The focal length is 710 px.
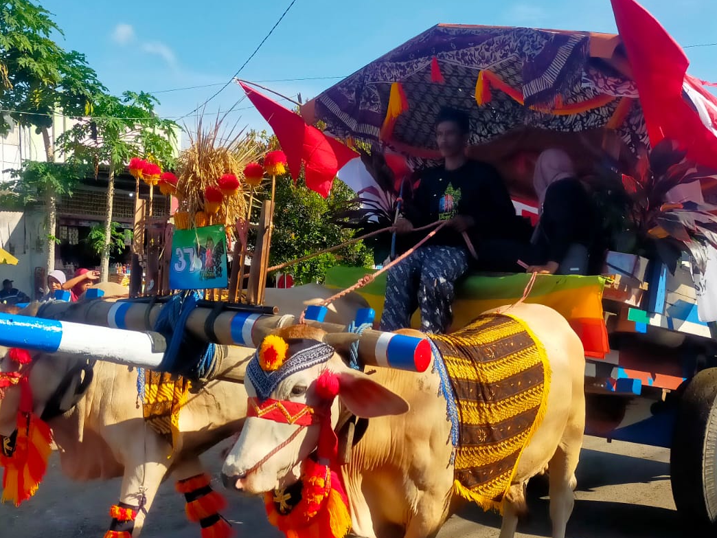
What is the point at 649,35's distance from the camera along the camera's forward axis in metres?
3.20

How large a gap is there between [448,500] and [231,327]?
3.87ft

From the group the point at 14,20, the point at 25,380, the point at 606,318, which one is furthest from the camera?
the point at 14,20

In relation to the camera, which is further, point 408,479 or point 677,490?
point 677,490

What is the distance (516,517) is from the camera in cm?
386

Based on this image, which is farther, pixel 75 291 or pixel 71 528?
pixel 75 291

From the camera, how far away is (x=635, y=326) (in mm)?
3970

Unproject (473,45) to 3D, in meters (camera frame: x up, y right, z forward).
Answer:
(1.26, 0.65, 4.17)

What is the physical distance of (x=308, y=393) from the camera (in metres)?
2.50

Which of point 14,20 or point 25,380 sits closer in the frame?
point 25,380

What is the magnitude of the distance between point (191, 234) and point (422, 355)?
1.48 meters

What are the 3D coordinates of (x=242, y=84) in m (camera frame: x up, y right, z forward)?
(1.07, -0.68, 4.23)

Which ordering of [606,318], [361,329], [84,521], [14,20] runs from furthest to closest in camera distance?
[14,20], [84,521], [606,318], [361,329]

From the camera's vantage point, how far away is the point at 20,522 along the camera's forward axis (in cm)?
466

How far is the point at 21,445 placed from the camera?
10.9 feet

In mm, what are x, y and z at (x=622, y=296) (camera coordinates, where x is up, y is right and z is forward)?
(-152, 1411, 3896)

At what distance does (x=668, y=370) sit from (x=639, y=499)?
4.27ft

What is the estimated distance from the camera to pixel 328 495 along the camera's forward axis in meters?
2.63

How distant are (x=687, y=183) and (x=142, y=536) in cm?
395

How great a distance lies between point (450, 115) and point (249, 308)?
85.4 inches

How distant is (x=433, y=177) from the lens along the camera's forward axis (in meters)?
4.58

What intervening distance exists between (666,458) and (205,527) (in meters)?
4.62

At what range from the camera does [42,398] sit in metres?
3.31
